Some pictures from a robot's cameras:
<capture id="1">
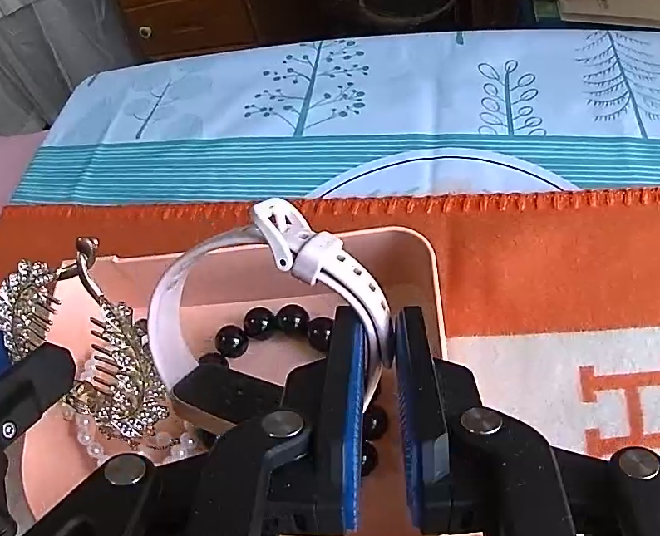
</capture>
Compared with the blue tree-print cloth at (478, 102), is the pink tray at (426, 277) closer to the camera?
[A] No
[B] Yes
B
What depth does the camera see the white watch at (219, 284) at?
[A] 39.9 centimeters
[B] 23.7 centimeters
B
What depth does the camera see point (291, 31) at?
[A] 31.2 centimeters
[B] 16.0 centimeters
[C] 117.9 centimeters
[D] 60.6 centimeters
C
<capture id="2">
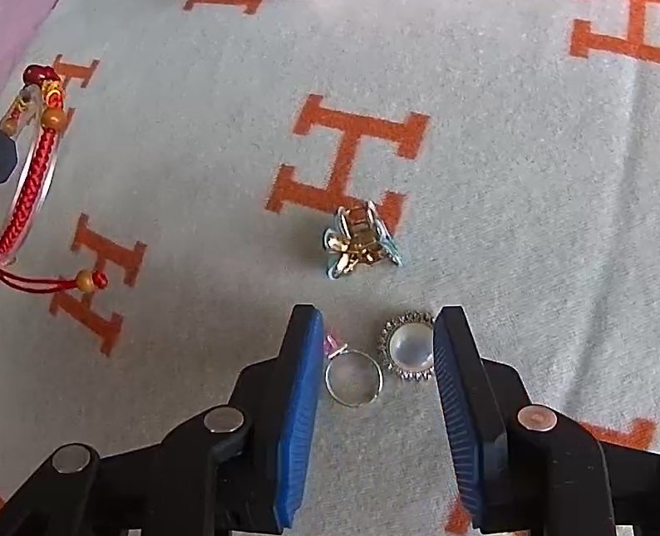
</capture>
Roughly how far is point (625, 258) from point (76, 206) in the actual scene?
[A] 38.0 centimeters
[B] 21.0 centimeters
B
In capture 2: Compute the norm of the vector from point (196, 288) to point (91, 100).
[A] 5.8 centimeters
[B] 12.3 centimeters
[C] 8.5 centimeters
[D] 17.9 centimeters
B
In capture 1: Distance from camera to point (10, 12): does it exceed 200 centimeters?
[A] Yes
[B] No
B
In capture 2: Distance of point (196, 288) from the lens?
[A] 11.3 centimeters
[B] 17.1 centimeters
B
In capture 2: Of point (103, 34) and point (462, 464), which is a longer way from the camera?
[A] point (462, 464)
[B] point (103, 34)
B
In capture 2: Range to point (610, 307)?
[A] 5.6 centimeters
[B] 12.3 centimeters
B
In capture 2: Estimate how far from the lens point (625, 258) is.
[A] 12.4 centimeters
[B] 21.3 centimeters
A
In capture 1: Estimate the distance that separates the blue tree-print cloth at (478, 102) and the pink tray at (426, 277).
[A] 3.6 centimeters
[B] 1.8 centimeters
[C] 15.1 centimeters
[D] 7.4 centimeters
C
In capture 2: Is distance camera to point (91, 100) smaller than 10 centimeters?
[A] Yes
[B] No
B
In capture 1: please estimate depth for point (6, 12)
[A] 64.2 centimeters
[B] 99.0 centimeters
B
